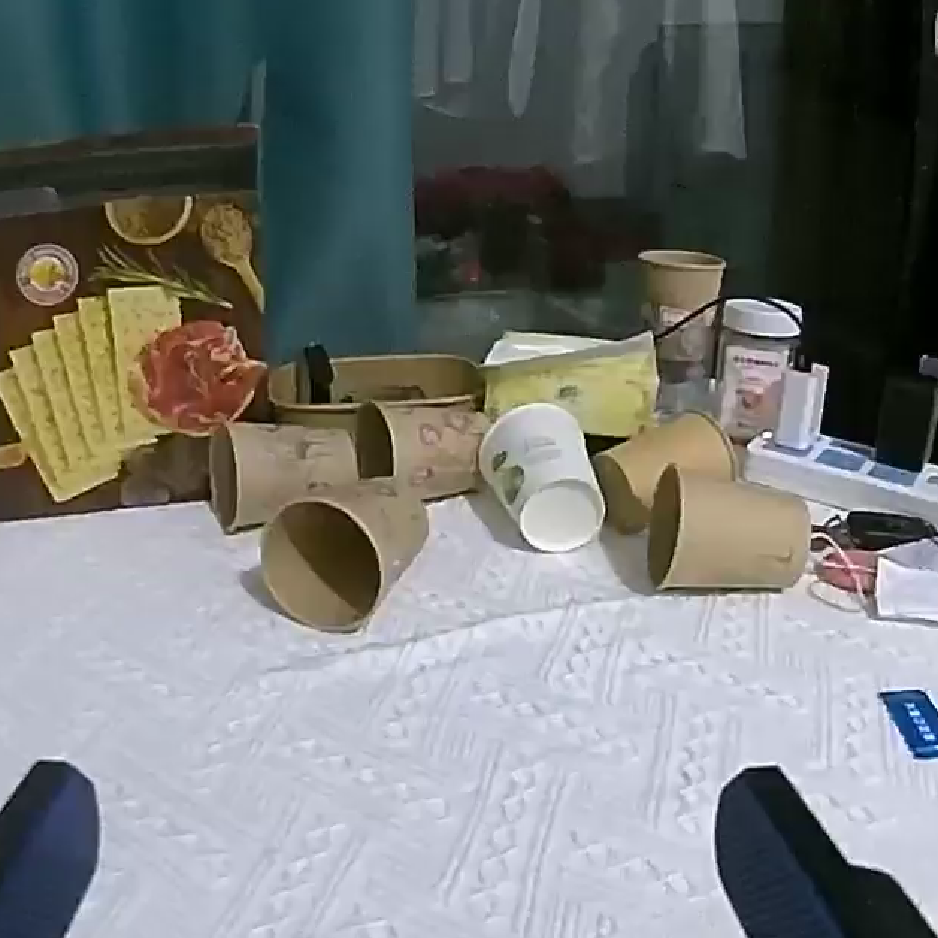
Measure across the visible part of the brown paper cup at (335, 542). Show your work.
Physical size ≈ 7.7 cm
Opposite edges: (285, 506), (392, 585)
Size in pixels = √((392 − 285)² + (585 − 506)²) = 133 px
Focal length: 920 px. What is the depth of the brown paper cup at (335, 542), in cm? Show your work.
Distance = focal length × physical size ÷ size in pixels = 920 × 7.7 ÷ 133 = 53.3 cm
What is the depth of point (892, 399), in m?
0.600
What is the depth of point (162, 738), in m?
0.412
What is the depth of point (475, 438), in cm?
63.5
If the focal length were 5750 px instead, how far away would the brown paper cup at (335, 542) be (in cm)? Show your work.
Distance = focal length × physical size ÷ size in pixels = 5750 × 7.7 ÷ 133 = 332.9 cm
